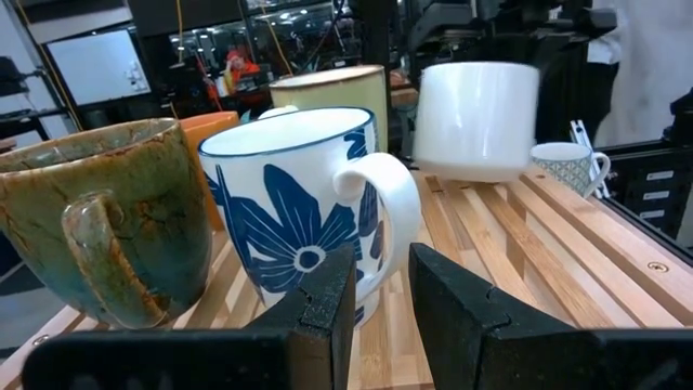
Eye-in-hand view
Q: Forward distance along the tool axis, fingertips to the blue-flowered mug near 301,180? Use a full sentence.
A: Moving straight along its axis, the tool tip reaches the level of the blue-flowered mug near 301,180 after 1.4 inches.
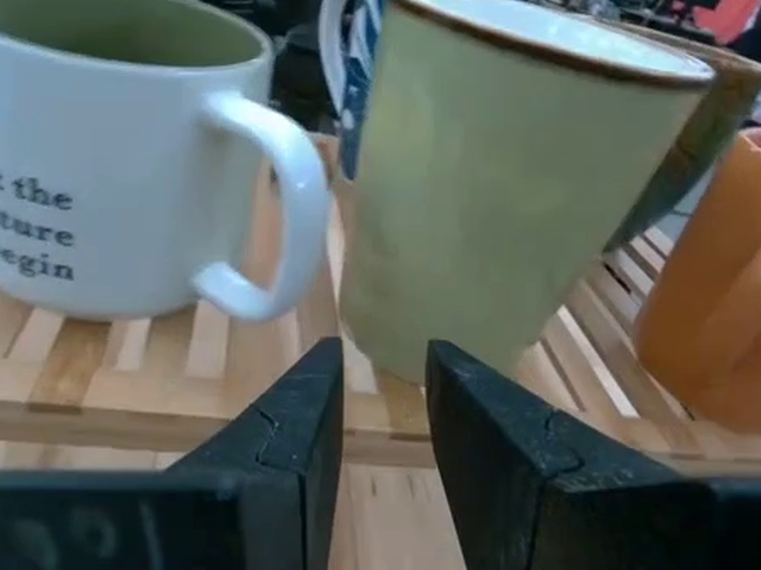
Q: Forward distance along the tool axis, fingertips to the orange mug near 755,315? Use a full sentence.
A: Moving straight along its axis, the tool tip reaches the level of the orange mug near 755,315 after 2.6 inches.
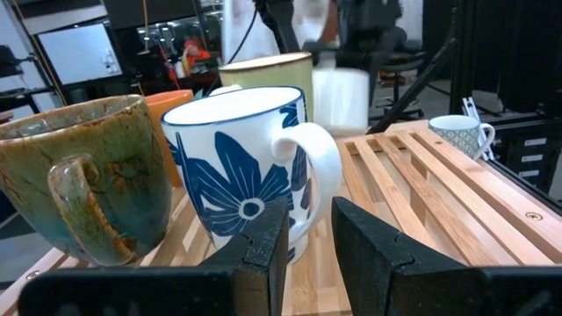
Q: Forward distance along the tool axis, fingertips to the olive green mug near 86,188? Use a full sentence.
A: Moving straight along its axis, the tool tip reaches the level of the olive green mug near 86,188 after 1.1 inches.
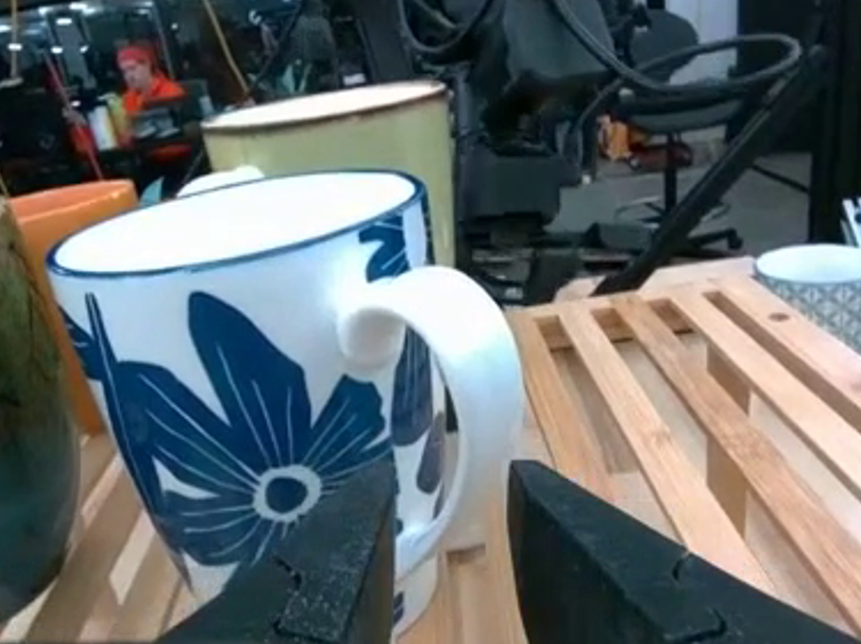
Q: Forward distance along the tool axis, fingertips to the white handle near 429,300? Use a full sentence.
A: Moving straight along its axis, the tool tip reaches the level of the white handle near 429,300 after 1.1 inches.
